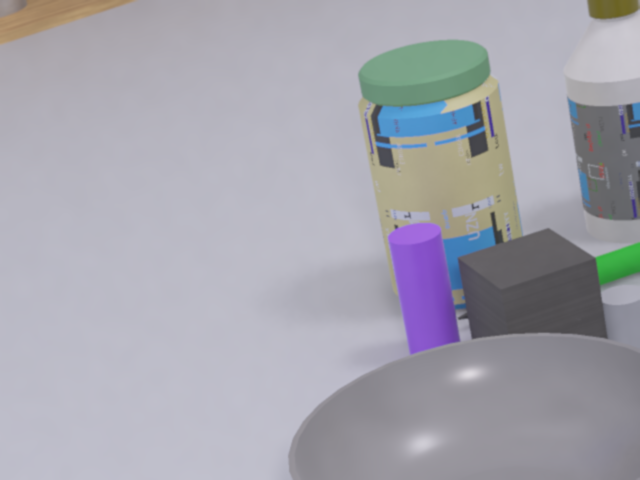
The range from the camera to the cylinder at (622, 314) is 984 millimeters.
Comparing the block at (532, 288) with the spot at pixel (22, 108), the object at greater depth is the spot at pixel (22, 108).
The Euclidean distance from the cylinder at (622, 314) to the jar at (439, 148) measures 140 millimeters.
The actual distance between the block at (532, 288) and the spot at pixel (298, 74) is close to 642 millimeters.
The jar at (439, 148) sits 1041 millimeters from the camera.
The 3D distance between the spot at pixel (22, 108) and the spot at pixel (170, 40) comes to 182 millimeters.
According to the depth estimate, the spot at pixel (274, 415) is 1004 millimeters from the camera.
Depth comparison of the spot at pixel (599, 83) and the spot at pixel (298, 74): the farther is the spot at pixel (298, 74).
